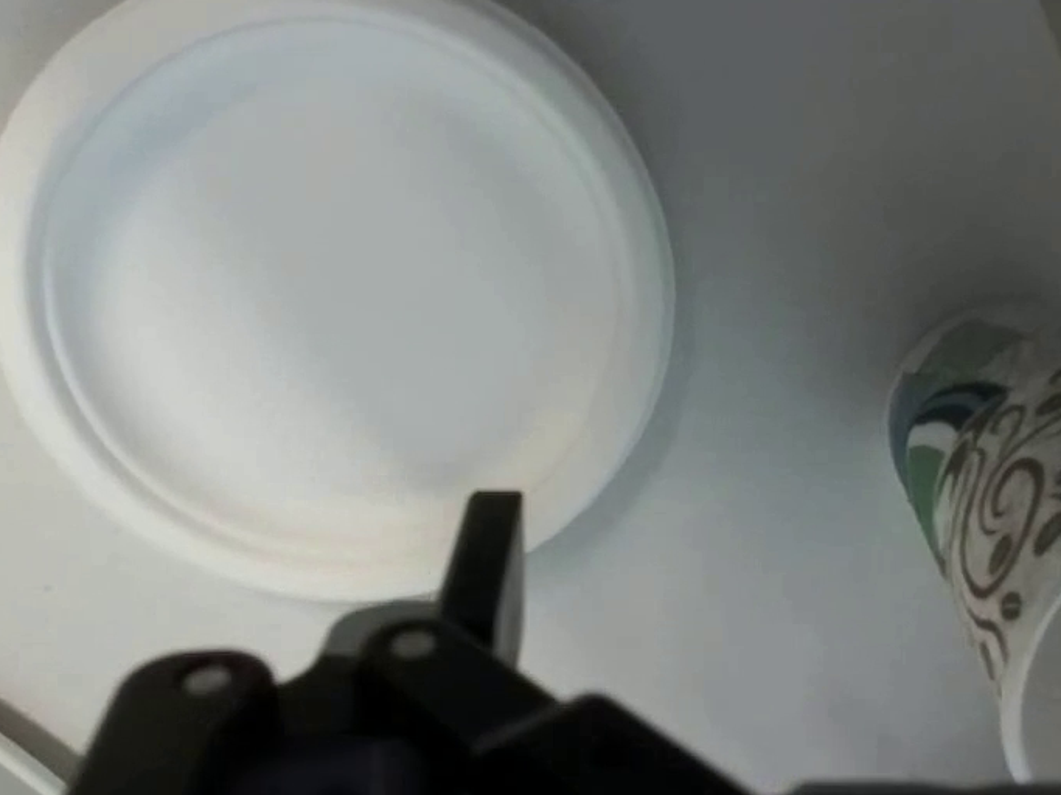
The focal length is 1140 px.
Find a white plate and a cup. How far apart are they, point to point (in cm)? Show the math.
White plate: at (325, 263), depth ≈ 26.4 cm
Cup: at (1057, 426), depth ≈ 21.1 cm
Offset across the image ≈ 15.4 cm
Depth offset = 26.4 − 21.1 = 5.3 cm
Distance = √(offset across the image² + depth offset²) = √(15.4² + 5.3²) = 16.3 cm
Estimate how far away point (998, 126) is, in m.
0.267
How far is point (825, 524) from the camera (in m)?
0.307
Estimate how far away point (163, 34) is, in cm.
23.9
